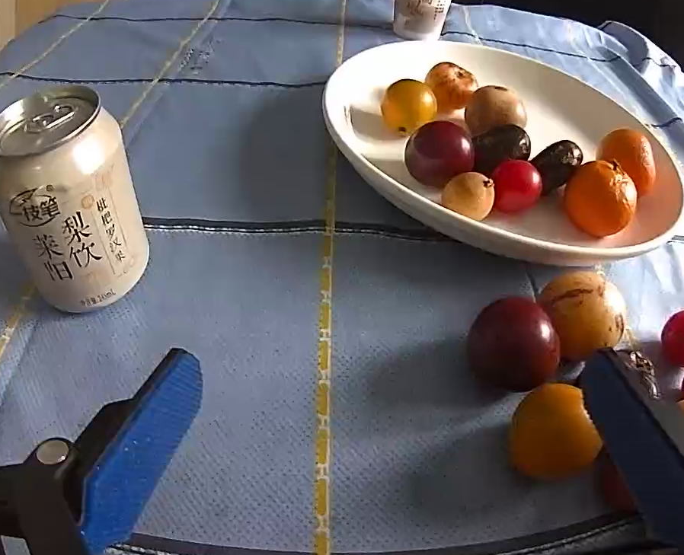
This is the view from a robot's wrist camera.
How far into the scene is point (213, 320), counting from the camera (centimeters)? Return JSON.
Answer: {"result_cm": 20.8}
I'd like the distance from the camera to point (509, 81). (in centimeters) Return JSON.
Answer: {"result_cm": 36.2}
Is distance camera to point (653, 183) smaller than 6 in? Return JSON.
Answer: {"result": false}
